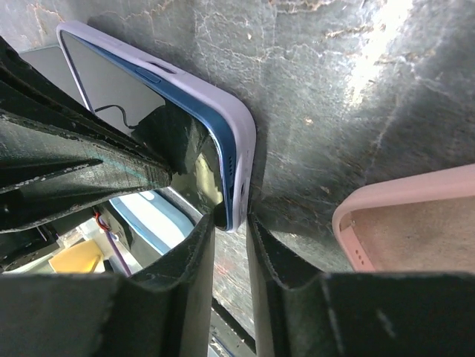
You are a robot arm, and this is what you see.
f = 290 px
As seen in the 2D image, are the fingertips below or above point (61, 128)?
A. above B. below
B. below

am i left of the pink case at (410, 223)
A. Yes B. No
A. Yes

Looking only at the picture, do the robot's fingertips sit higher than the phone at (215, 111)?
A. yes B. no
B. no

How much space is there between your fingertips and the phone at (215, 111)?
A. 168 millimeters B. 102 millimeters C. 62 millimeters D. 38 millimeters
C. 62 millimeters

